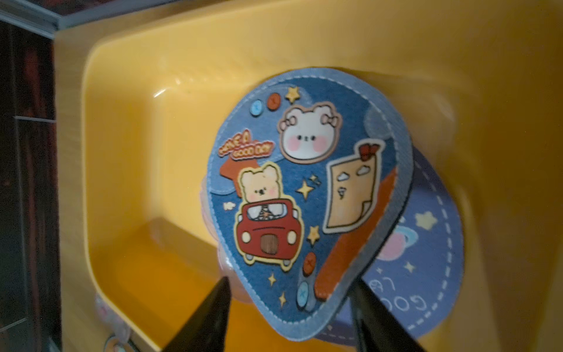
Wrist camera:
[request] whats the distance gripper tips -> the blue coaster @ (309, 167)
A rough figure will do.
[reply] 80mm
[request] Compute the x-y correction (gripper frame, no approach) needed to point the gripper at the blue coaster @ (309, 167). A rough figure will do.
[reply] right: 20mm; up: 26mm
